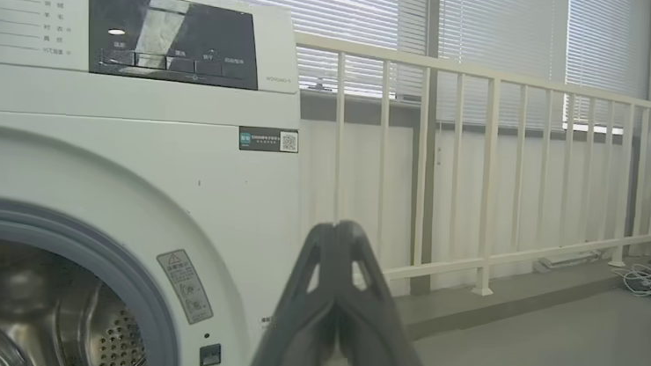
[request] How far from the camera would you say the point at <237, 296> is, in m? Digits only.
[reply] 0.4
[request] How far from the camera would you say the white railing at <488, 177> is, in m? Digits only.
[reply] 1.6
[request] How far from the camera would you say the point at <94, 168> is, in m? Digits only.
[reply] 0.4
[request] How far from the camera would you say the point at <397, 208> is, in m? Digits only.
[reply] 1.6
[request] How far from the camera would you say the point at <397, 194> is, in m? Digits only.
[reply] 1.6
